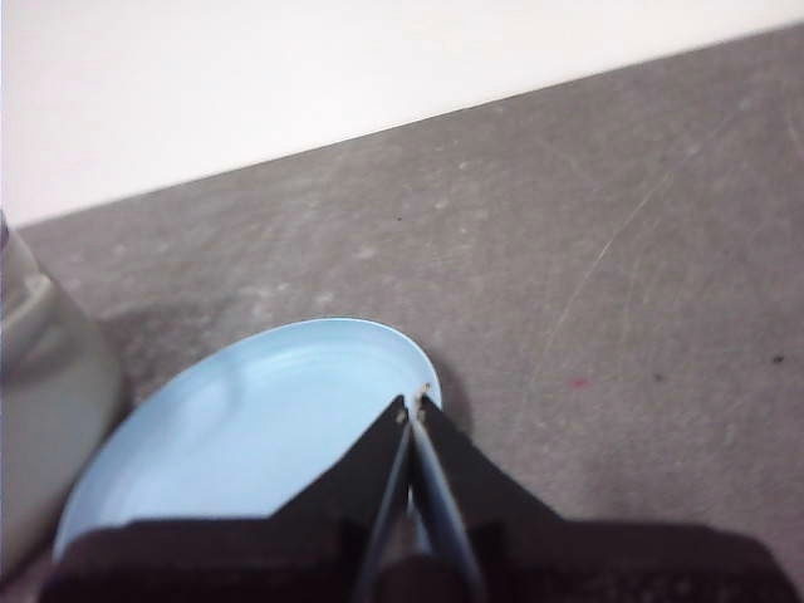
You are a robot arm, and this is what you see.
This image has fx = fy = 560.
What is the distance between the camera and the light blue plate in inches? 13.4
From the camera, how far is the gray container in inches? 11.9
